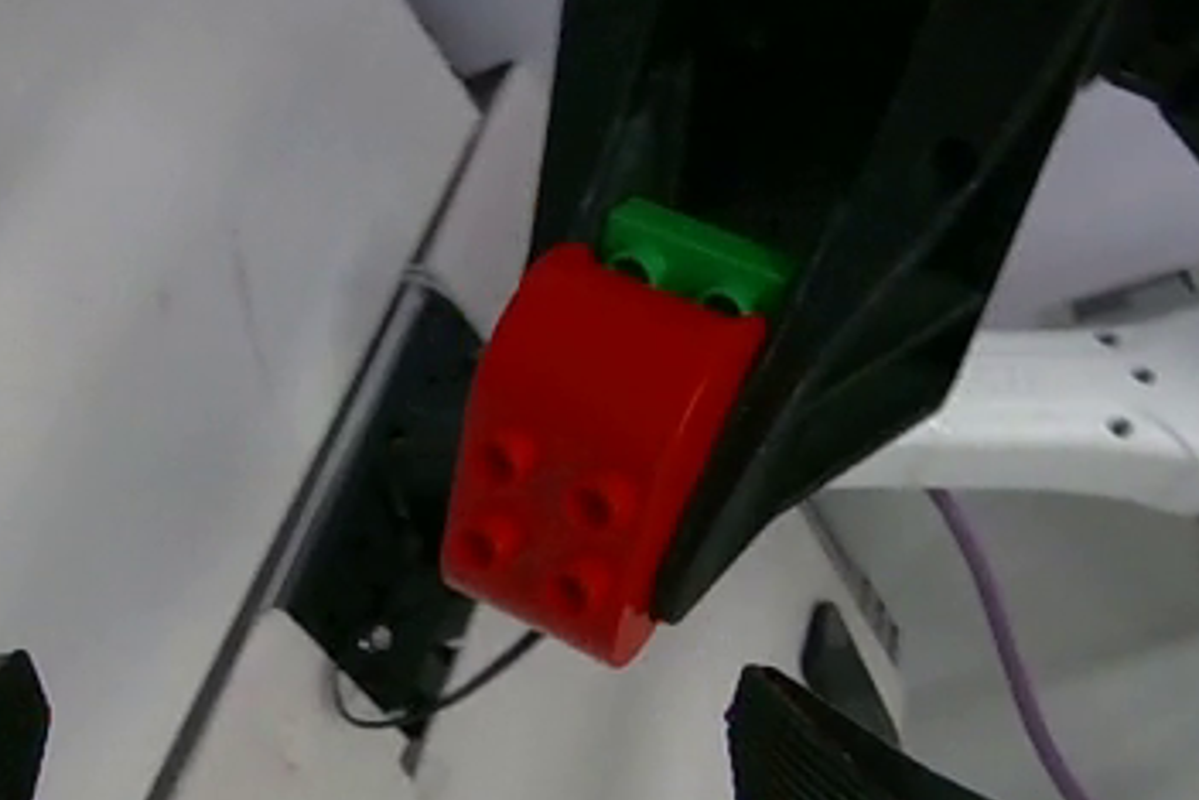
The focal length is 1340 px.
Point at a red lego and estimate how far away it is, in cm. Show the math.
Location: (609, 381)
Edge pixels: (520, 618), (646, 286)
Span in the image = √((646 − 520)² + (618 − 286)²) = 355 px
True span ≈ 5.3 cm
Distance from the camera = focal length × true span ÷ span in the image = 1340 × 5.3 ÷ 355 = 20.0 cm
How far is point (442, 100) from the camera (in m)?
0.694
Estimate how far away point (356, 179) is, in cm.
61.9
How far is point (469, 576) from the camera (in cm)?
20.9
